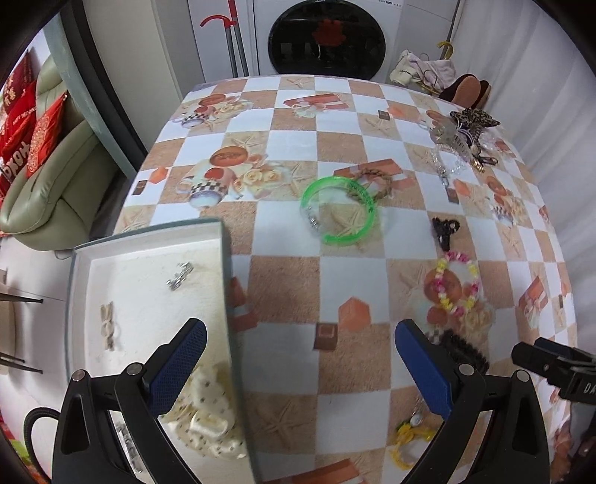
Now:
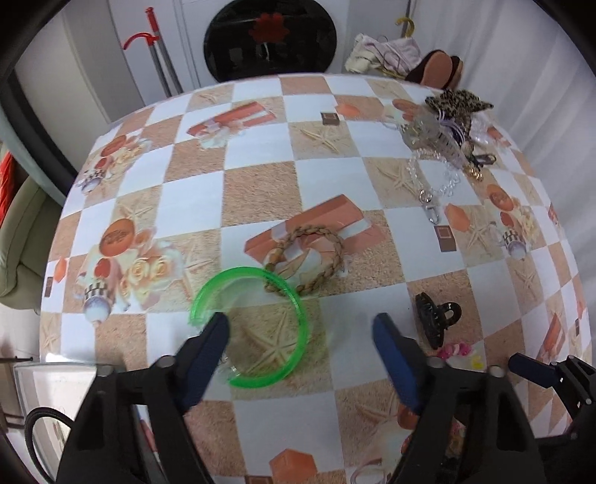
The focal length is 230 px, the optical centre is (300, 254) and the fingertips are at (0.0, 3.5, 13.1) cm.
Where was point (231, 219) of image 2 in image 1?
[324, 158]
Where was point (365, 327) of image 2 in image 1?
[403, 226]
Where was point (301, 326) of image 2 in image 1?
[370, 214]
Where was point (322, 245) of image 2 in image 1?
[379, 181]
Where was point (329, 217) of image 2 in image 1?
[383, 168]
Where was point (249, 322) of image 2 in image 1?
[336, 211]
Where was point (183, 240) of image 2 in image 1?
[290, 163]
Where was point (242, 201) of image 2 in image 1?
[330, 150]
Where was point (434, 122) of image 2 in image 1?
[453, 128]
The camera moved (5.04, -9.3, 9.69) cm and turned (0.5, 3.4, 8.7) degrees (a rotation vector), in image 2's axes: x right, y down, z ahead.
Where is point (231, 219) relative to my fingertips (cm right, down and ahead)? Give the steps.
Same point in image 1: (324, 158)
Lens distortion: small
Corrected for the turn = (324, 158) rotated by (-0.5, -3.4, -8.7) degrees = (296, 159)
Disparity in x = 296 − 231 = 65 px
Pixels from centre = 296 − 300 = -4 px
Depth = (focal length × move right − pixels from centre × move ahead) ÷ disparity = (230 × 5.04 − (-4) × 9.69) ÷ 65 = (1159.2 − (-38.76)) ÷ 65 = 1197.96 ÷ 65 = 18.4 cm
Right of the camera ≈ -5.8 cm
Down from the camera ≈ -2.9 cm
Offset = (right, down, depth) − fingertips = (-5.8, -2.9, 18.4) − (0.0, 3.5, 13.1) = (-5.8, -6.4, 5.3) cm
Between the fingers? no
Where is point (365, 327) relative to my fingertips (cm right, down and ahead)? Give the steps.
Same point in image 1: (403, 226)
Lens distortion: too large to triangulate
Estimated depth ≈ 14.4 cm
Right of the camera ≈ 4.3 cm
Down from the camera ≈ 4.9 cm
Offset = (right, down, depth) − fingertips = (4.3, 4.9, 14.4) − (0.0, 3.5, 13.1) = (4.3, 1.4, 1.3) cm
Between the fingers? maybe
